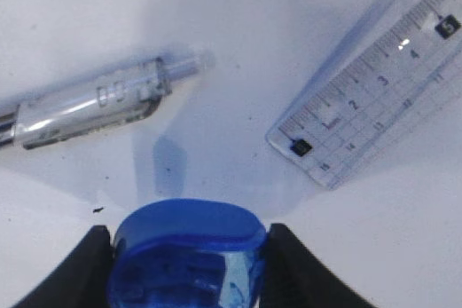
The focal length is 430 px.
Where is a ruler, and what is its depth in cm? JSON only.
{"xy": [414, 68], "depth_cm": 12.0}
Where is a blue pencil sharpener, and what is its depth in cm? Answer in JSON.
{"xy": [185, 279], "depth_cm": 10.9}
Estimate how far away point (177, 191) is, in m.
0.14
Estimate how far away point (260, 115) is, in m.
0.13
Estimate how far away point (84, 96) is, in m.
0.12
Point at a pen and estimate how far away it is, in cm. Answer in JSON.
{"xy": [121, 97], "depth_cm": 11.8}
